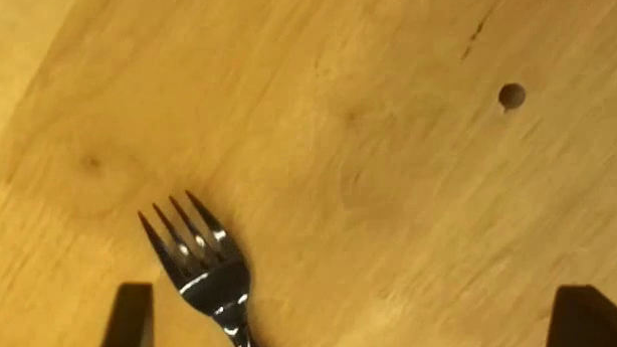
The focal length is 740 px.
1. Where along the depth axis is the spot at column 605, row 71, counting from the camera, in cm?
27.6 cm.
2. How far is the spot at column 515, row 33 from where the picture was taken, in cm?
26.7 cm.
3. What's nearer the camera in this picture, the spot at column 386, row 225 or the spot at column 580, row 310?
The spot at column 580, row 310.
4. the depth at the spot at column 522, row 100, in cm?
27.5 cm.
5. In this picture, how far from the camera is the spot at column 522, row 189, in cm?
28.6 cm.
